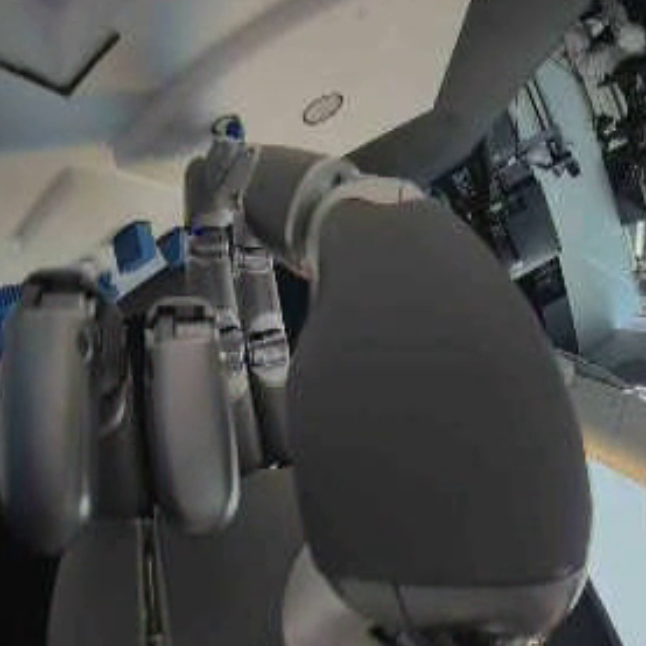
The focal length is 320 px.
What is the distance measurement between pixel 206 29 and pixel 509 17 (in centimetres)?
17.1

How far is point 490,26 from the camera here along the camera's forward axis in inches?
5.17

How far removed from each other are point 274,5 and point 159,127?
55 mm

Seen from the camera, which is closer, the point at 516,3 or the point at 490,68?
the point at 516,3

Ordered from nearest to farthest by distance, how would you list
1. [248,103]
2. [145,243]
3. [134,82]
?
1. [134,82]
2. [248,103]
3. [145,243]

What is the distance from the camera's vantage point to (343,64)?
11.5cm

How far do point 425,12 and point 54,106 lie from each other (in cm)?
14.3

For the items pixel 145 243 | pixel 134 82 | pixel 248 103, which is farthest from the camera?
pixel 145 243

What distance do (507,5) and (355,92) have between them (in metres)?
0.096

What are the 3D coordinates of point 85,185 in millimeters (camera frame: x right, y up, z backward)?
(-98, 43, -101)

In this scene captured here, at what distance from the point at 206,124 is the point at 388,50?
8.7 cm

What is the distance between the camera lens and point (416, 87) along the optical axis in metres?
0.172

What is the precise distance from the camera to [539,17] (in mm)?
133

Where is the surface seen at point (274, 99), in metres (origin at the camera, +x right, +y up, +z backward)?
(-0.020, 0.074, -0.114)

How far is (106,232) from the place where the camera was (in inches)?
5.54

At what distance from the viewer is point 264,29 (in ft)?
0.258

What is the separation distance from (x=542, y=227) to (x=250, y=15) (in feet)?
5.720

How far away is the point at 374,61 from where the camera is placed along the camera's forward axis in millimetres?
124

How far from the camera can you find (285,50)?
89 mm

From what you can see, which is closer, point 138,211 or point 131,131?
point 131,131

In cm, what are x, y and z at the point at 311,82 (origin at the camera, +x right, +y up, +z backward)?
(-0.5, 8.0, -11.6)

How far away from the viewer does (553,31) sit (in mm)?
155

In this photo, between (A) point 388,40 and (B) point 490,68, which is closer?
(A) point 388,40
